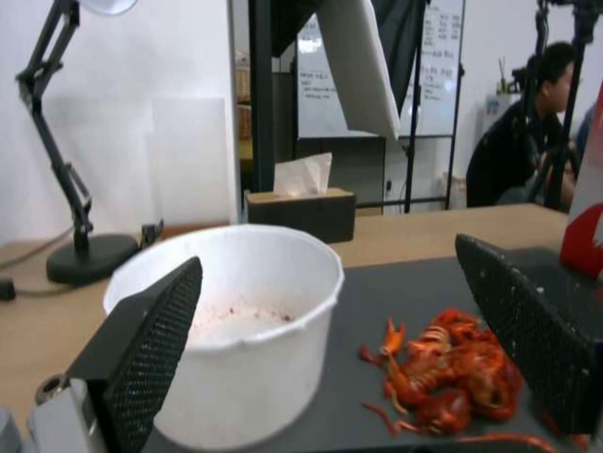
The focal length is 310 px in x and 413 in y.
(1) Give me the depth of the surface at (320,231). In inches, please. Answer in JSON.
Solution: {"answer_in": 26.1}
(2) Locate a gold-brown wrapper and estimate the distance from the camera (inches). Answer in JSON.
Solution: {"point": null, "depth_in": null}
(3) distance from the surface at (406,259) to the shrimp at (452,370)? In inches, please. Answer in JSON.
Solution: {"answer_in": 11.8}
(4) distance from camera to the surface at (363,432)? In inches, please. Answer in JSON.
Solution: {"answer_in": 10.9}
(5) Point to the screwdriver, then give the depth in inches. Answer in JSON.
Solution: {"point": null, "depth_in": null}
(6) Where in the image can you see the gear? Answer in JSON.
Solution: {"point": null}
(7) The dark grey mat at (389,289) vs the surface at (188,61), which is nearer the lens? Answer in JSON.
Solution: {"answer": "dark grey mat at (389,289)"}
